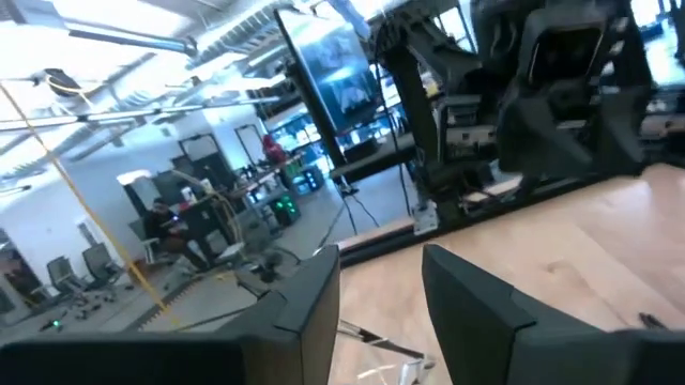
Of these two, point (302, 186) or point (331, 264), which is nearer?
point (331, 264)

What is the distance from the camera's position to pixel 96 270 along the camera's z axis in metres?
5.14

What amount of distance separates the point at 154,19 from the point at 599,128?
4608 millimetres

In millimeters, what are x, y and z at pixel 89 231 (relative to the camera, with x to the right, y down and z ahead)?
(-3864, 537, 5180)

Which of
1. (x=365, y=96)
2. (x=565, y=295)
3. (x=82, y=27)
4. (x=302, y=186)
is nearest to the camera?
(x=565, y=295)

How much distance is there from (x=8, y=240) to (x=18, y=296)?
2.552ft

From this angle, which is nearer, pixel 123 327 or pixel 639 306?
pixel 639 306

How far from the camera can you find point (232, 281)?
3.80m

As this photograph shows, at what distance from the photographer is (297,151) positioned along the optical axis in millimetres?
5535

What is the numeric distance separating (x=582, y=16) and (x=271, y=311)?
0.28 meters

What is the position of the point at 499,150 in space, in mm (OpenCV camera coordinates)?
(118, -35, 266)

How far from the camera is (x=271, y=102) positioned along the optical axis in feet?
18.01

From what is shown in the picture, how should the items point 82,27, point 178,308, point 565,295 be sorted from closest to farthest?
point 565,295
point 82,27
point 178,308

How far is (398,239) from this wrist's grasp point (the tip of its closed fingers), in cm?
66.1

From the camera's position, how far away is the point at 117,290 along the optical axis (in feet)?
17.22

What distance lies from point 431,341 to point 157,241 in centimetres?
481.5

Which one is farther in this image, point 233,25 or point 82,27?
point 233,25

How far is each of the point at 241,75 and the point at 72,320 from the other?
4.25m

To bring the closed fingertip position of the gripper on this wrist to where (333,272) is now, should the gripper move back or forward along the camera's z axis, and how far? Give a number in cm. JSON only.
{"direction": "back", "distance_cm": 2.4}

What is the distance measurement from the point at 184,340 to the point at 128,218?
5732 mm

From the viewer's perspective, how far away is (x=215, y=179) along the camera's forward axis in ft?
15.98

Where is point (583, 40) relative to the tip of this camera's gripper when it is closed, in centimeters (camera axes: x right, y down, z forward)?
(15.7, -12.8, 13.0)

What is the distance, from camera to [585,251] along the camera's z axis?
0.47 meters

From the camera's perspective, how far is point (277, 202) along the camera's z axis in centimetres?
497.5

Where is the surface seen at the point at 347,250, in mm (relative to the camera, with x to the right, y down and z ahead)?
(5, 130, 825)

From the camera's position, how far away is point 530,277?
18.66 inches

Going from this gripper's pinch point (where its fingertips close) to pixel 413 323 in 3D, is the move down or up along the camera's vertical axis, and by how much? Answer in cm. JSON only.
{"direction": "down", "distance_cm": 16.4}
